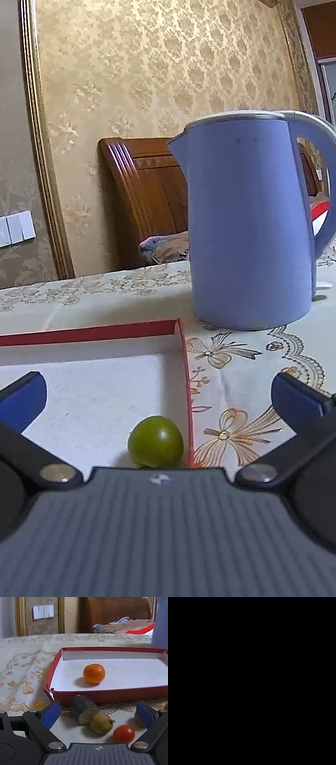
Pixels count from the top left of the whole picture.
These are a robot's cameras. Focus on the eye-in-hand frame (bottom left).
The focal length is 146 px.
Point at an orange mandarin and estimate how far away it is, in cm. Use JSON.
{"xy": [94, 673], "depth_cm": 27.7}
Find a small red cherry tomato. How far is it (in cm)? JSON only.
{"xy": [124, 734], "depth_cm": 16.1}
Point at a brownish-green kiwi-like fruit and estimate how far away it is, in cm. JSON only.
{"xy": [101, 723], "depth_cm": 17.5}
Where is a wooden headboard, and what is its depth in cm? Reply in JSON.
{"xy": [113, 607], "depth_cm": 153.7}
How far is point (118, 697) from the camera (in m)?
0.231
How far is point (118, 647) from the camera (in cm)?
40.2
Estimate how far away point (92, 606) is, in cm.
122.9
